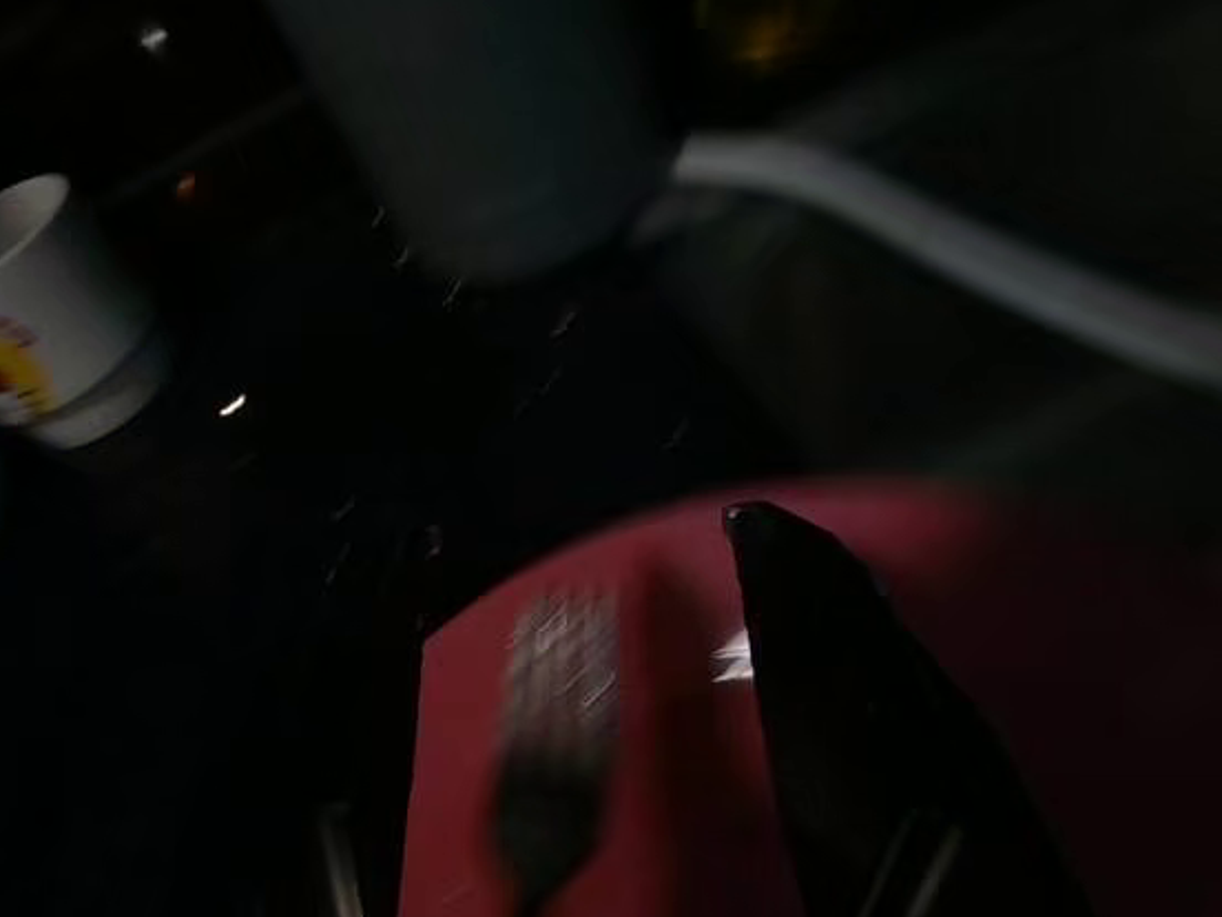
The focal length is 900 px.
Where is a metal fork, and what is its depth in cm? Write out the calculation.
Pixel: (561, 685)
Opposite edges: (501, 765), (607, 776)
Span in pixels = √((607 - 501)² + (776 - 765)²) = 107 px
True span ≈ 2.1 cm
Depth = focal length · true span / span in pixels = 900 · 2.1 / 107 = 17.7 cm
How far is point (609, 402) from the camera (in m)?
0.28
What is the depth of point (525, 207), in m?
0.32
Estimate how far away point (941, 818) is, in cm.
6.4
